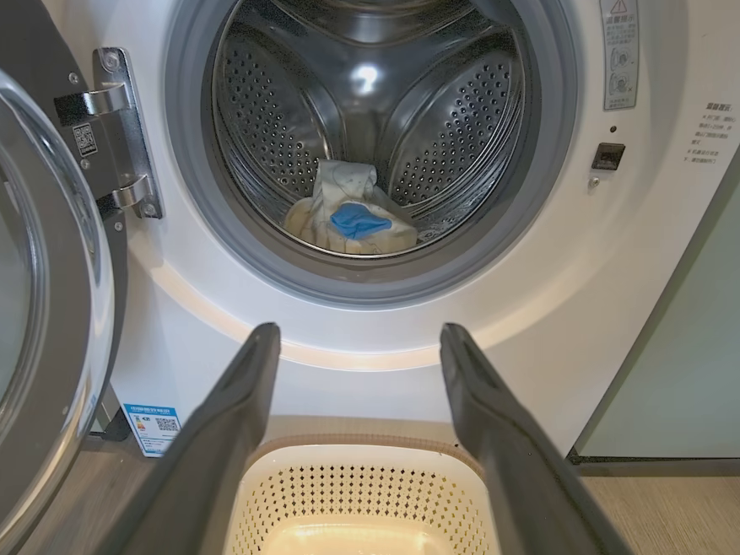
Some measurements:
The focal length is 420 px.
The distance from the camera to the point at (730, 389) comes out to 0.47 m.
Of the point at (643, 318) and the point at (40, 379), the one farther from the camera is the point at (643, 318).
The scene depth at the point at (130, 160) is 0.33 m.
